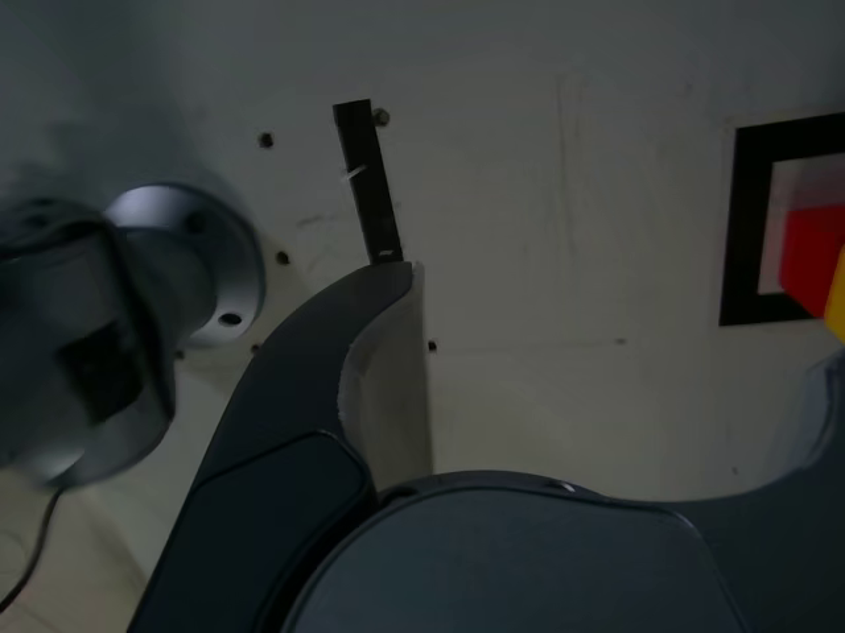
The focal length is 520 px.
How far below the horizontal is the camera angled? 62°
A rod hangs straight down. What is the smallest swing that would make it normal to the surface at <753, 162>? 0°
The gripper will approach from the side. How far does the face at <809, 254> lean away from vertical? 4°
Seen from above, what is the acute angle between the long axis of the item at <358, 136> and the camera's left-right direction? 79°
